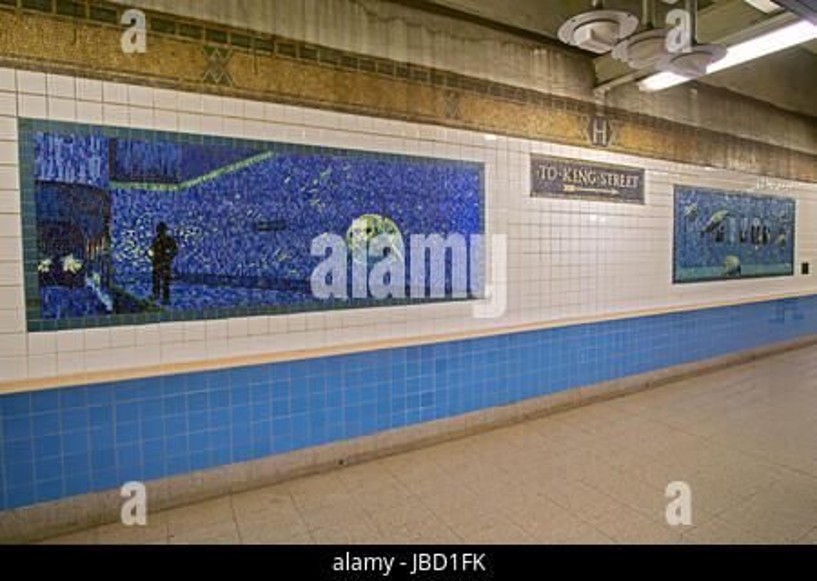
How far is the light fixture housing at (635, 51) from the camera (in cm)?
288.1
